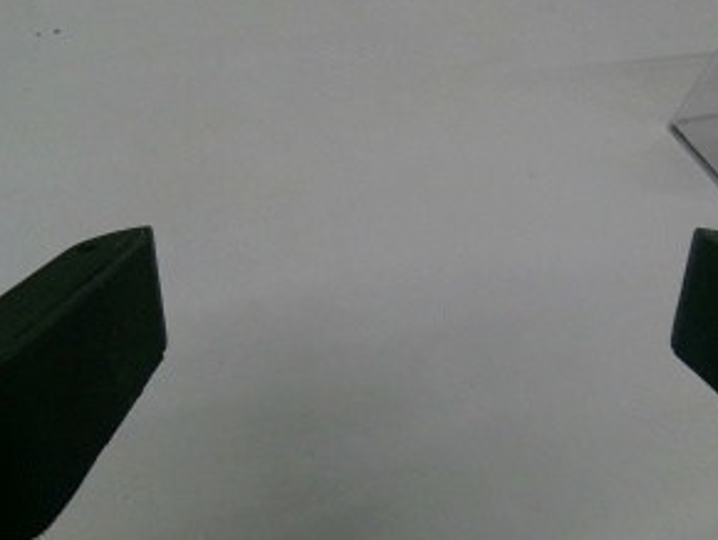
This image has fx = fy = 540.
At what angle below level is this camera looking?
approximately 56 degrees
